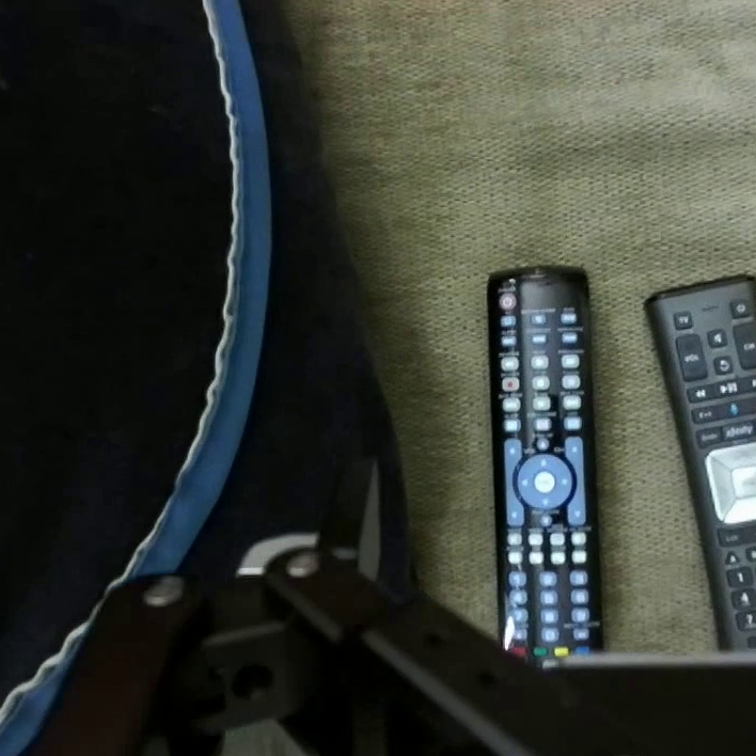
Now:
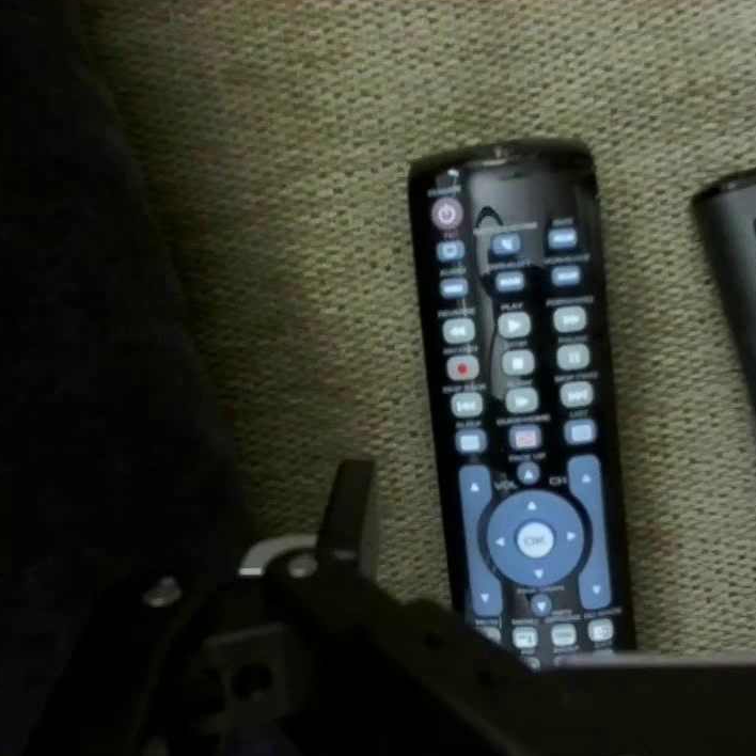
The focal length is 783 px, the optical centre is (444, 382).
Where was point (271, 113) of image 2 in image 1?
[416, 244]
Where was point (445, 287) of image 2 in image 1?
[503, 340]
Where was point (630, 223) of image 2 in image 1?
[610, 314]
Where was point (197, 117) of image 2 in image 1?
[374, 243]
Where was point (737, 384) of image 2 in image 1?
[667, 409]
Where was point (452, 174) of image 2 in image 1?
[511, 281]
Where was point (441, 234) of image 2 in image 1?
[503, 312]
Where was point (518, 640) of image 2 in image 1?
[531, 540]
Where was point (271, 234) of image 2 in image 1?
[410, 307]
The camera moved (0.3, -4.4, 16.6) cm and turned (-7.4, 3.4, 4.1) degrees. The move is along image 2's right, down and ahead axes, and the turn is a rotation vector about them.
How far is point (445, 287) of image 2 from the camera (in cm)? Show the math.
Match in image 1: (503, 340)
Lens distortion: small
With the camera's turn undone = (503, 340) rotated by (7.4, -3.4, -4.1) degrees = (450, 235)
Parallax in y = 235 − 287 = -52 px
Pixels from centre = 235 − 382 = -147 px
Depth = (focal length × move down − pixels from centre × move ahead) / parallax = (783 × (-4.4) − (-147) × 16.6) / (-52) = (-3445.2 − (-2440.2)) / (-52) = -1005 / (-52) = 19.3 cm
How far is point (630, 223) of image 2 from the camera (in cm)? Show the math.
Match in image 1: (610, 314)
Lens distortion: small
With the camera's turn undone = (610, 314) rotated by (7.4, -3.4, -4.1) degrees = (556, 201)
Parallax in x = 556 − 630 = -74 px
Pixels from centre = 556 − 444 = 112 px
Depth = (focal length × move right − pixels from centre × move ahead) / parallax = (783 × 0.3 − 112 × 16.6) / (-74) = (234.9 − 1859.2) / (-74) = -1624.3 / (-74) = 21.9 cm
